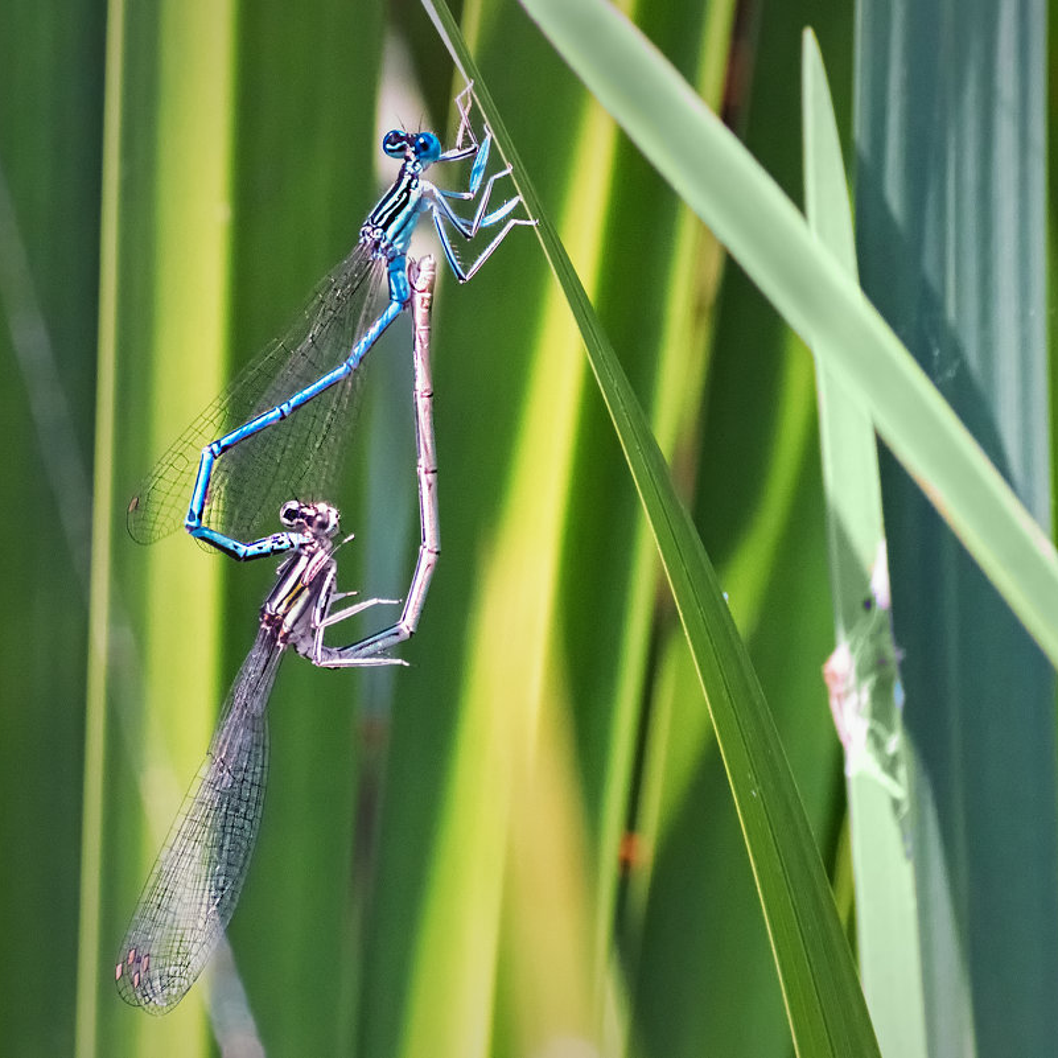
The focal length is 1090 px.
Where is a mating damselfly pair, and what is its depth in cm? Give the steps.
Pixel: (297, 478)
Endpoints: (139, 1005), (462, 91)
Apparent size = √((462 - 139)² + (1005 - 91)²) = 969 px
Physical size ≈ 5.4 cm
Distance = focal length × physical size / apparent size = 1090 × 5.4 / 969 = 6.1 cm
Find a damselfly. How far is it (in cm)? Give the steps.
Pixel: (241, 735)
Endpoints: (132, 1001), (431, 258)
Apparent size = √((431 - 132)² + (1001 - 258)²) = 801 px
Physical size ≈ 4.5 cm
Distance = focal length × physical size / apparent size = 1090 × 4.5 / 801 = 6.1 cm
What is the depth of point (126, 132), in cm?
6.1
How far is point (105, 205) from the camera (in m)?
0.061
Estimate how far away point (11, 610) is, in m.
0.063
